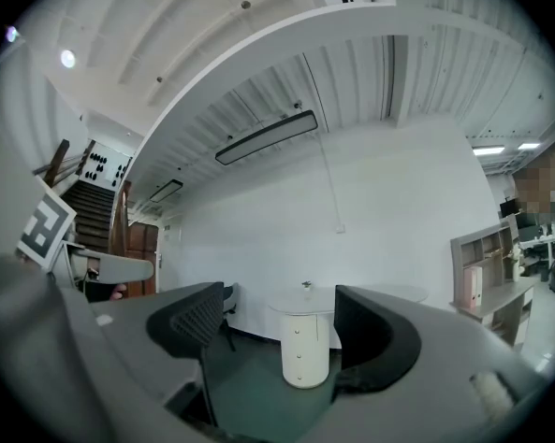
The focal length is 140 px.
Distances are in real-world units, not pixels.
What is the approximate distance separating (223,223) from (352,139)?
6.886 feet

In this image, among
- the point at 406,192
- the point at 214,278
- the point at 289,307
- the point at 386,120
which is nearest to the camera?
the point at 289,307

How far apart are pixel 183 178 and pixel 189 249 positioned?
4.439ft

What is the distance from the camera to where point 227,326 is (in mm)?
1664

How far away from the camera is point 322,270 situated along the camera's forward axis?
4.366 ft

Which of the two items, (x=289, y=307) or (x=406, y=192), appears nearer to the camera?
(x=289, y=307)

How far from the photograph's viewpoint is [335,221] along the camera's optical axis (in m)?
1.365

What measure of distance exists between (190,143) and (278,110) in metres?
1.218

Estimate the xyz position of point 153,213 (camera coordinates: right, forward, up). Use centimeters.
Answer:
(-364.0, 332.7, 21.0)

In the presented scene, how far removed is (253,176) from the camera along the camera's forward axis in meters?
1.983

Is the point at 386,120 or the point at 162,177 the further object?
the point at 162,177

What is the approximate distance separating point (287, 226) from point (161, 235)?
3591mm

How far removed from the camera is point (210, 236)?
7.101 ft

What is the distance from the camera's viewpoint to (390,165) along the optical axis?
1.182 m

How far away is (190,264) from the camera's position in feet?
7.530

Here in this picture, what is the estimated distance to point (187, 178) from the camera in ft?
7.779

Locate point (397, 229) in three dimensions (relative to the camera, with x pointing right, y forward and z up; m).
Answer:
(1.114, 1.083, -0.081)

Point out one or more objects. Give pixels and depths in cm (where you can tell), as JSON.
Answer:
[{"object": "dark green floor", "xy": [260, 405]}, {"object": "small dark knob", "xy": [299, 334], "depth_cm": 80.2}, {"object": "curved white tabletop", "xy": [299, 300]}]
